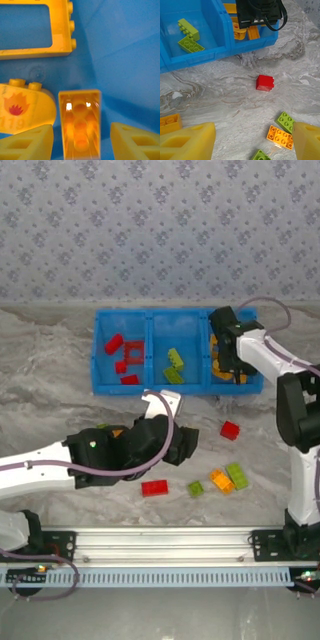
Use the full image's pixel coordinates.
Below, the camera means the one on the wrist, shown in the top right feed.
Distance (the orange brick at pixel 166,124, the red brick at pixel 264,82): 23.4 cm
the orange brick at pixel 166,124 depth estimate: 27.1 cm
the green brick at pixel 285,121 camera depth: 31.0 cm
